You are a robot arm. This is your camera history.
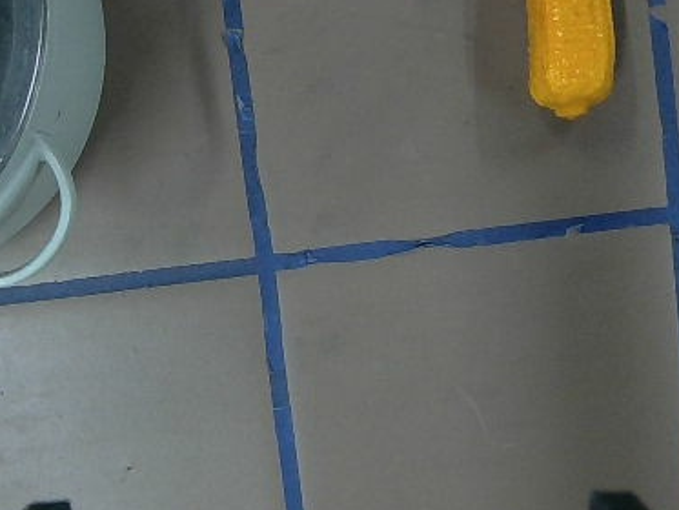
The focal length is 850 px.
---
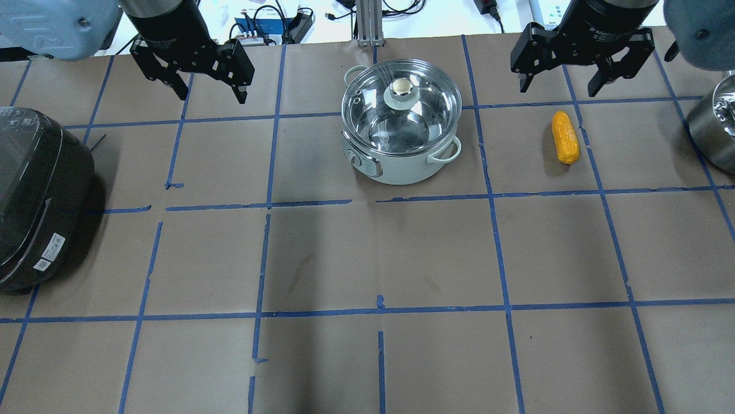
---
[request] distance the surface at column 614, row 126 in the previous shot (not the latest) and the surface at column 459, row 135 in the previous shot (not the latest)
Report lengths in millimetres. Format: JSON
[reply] {"value_mm": 87}
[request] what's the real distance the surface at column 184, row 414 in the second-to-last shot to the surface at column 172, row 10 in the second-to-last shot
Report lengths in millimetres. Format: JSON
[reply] {"value_mm": 232}
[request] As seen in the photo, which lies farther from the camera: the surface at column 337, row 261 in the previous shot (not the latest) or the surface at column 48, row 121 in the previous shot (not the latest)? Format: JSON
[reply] {"value": "surface at column 337, row 261 in the previous shot (not the latest)"}
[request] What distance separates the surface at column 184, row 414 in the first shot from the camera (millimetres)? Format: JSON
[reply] {"value_mm": 490}
